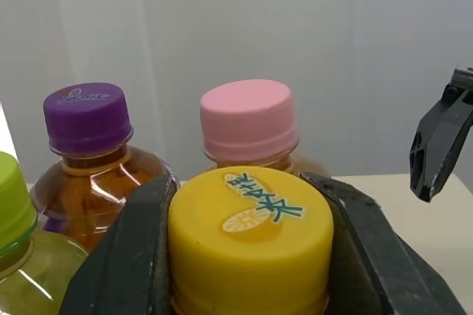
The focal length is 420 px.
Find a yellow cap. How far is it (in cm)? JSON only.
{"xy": [250, 229], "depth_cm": 7.2}
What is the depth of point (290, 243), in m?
0.069
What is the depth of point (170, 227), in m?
0.075
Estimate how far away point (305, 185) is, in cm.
8.4
